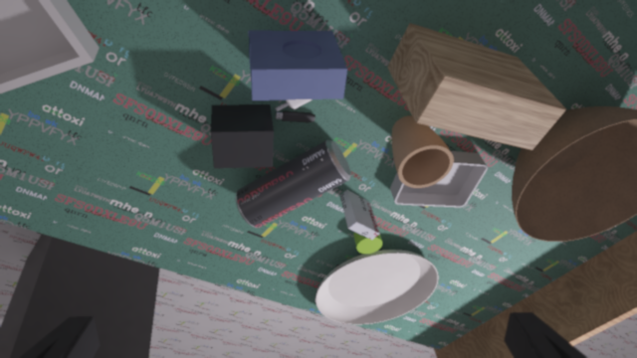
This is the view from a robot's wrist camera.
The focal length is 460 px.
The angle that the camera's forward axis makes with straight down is 44°.
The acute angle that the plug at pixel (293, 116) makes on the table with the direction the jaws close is 9°.
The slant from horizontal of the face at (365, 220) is 89°.
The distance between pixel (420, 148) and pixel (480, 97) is 9.0 cm.
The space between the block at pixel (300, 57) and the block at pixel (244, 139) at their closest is 5.3 cm.
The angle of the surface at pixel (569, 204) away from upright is 30°.
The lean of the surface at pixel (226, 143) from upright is 90°.
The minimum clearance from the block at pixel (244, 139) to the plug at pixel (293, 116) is 0.6 cm.
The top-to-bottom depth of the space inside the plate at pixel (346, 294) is 2.1 cm.
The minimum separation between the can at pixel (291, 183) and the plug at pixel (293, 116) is 2.6 cm.
